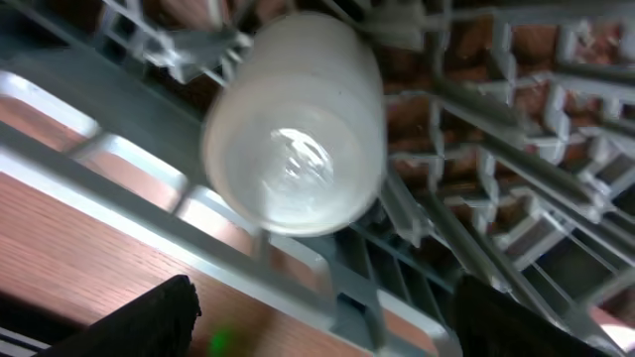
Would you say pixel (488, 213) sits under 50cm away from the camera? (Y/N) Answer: Y.
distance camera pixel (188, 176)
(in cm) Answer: About 13.6cm.
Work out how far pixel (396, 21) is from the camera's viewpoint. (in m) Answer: About 0.148m.
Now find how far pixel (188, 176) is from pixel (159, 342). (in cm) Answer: About 7.2cm.
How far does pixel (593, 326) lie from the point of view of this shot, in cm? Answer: About 19.1cm.
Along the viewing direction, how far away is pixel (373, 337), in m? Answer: About 0.150m.
